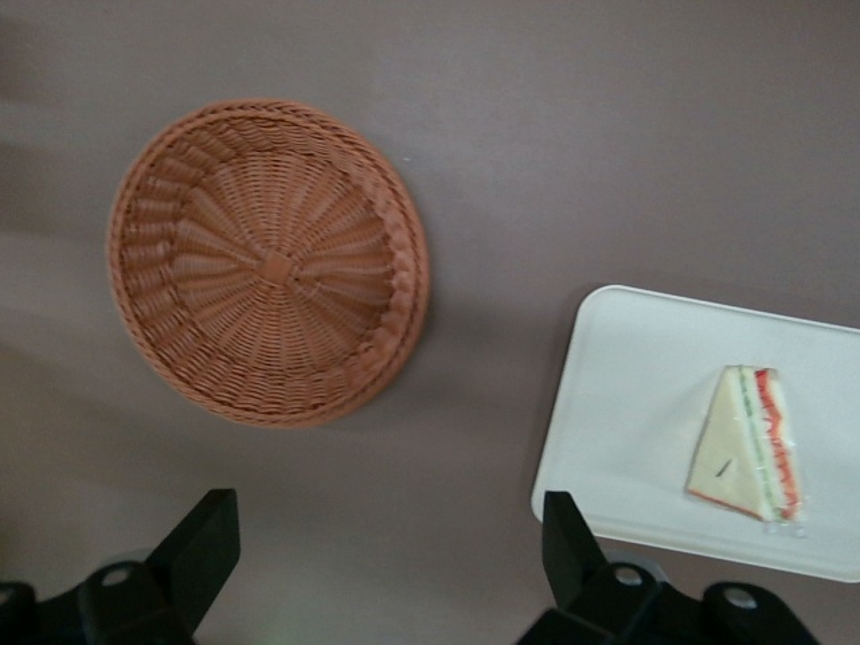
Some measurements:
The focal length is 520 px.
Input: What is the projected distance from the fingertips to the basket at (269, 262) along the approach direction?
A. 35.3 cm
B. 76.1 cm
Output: A
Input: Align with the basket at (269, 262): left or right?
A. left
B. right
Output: A
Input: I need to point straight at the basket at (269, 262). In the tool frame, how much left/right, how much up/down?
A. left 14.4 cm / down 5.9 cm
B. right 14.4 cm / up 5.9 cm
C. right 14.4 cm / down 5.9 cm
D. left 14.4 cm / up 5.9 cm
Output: D
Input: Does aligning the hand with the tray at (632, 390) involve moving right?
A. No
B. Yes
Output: B
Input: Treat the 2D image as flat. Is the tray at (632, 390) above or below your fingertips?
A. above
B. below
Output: A
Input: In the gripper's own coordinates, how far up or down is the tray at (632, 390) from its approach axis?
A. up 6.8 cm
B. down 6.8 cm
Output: B
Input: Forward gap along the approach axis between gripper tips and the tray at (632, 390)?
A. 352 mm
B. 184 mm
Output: A
